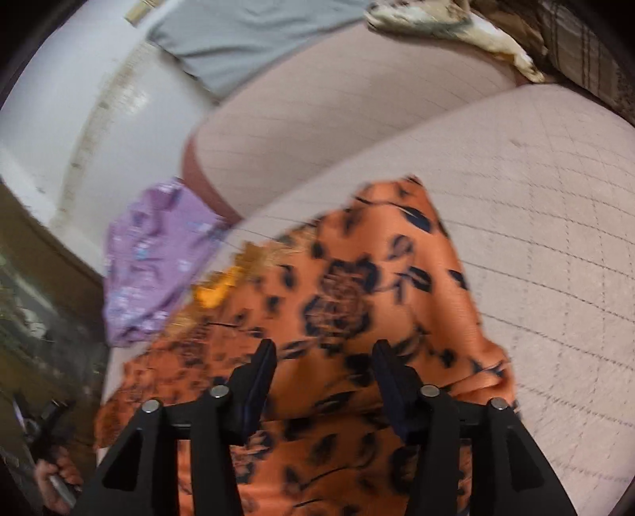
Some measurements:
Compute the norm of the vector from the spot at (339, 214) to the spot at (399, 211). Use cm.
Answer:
approximately 5.8 cm
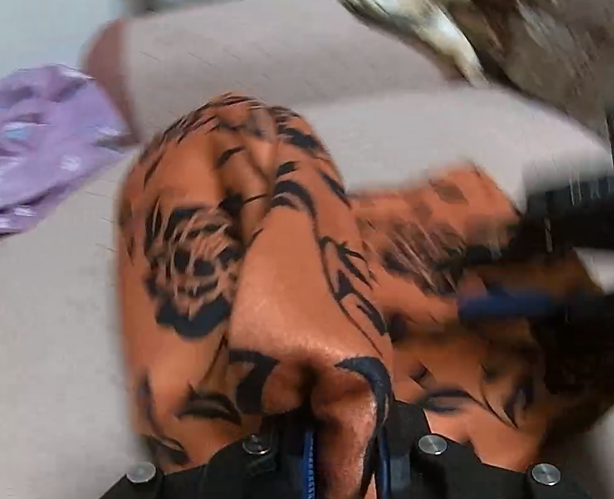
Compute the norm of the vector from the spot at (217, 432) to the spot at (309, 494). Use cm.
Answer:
approximately 5.1 cm
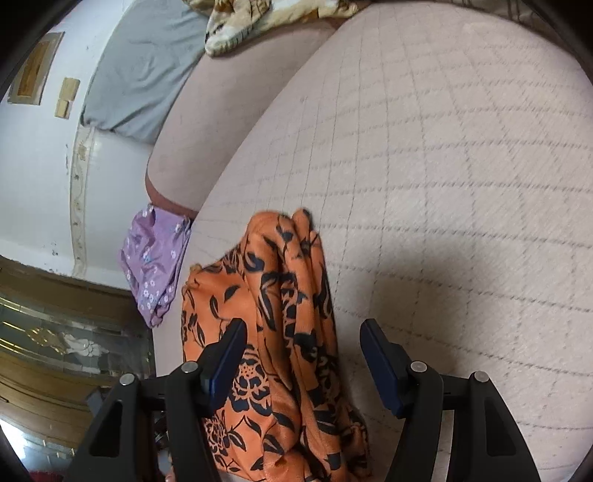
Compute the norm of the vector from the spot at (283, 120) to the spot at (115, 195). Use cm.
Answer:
approximately 88.6 cm
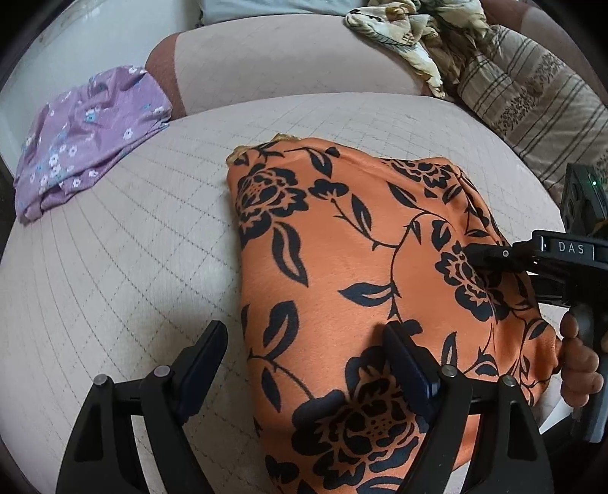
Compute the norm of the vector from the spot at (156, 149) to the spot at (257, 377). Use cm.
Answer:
approximately 38.6 cm
